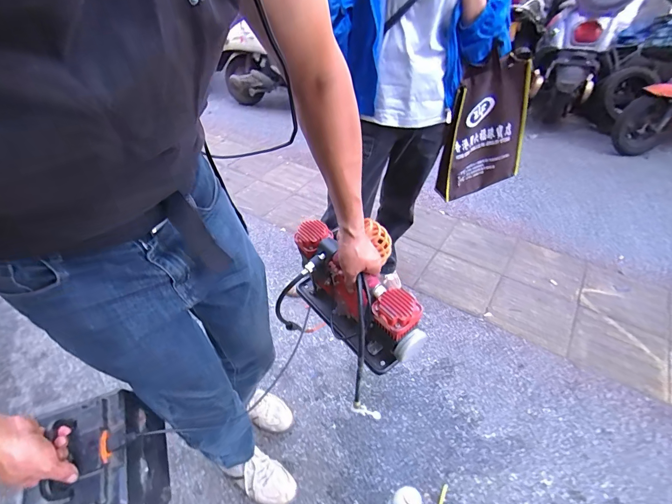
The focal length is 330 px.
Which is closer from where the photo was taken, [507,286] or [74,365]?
[74,365]

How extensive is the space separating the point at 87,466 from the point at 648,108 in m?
2.792

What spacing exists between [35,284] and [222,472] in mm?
796

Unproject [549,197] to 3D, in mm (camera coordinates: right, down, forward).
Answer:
(1124, -280, 1844)

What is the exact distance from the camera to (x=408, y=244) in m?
1.644

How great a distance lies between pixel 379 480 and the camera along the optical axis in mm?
905

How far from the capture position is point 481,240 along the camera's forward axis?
164.3 cm

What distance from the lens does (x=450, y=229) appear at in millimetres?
1703

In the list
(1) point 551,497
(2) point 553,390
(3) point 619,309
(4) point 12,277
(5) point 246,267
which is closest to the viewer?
(4) point 12,277

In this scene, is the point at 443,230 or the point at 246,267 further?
the point at 443,230

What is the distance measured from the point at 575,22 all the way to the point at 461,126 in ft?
5.935

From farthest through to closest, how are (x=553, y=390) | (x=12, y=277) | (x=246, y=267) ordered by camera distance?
1. (x=553, y=390)
2. (x=246, y=267)
3. (x=12, y=277)

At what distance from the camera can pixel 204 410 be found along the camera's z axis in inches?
23.58

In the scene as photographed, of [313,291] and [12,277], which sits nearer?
[12,277]

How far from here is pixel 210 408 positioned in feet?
1.962

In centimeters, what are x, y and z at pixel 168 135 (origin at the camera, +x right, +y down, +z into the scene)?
(-13.5, -9.2, 26.3)

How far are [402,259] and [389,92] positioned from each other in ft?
2.845

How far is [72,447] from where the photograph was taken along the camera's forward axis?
48.1cm

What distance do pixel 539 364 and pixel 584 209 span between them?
0.971 metres

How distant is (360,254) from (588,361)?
1.100 m

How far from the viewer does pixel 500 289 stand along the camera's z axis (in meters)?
1.429

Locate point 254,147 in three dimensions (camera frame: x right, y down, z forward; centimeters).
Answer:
(-61.0, -76.9, 248.4)

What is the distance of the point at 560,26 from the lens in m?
2.218
